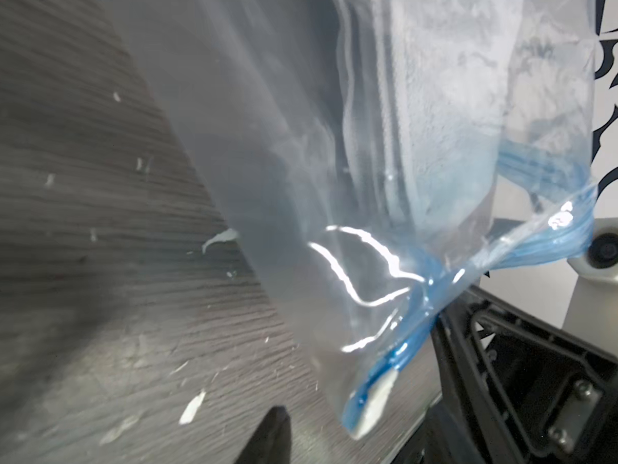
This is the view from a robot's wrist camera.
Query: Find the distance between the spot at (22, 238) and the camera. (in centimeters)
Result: 8.9 centimeters
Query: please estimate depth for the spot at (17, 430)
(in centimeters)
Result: 9.3 centimeters
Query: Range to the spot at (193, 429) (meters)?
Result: 0.136 meters
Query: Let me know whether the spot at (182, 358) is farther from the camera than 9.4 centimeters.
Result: yes
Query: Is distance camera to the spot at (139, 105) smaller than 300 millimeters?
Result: yes
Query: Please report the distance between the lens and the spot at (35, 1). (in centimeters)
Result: 8.4 centimeters
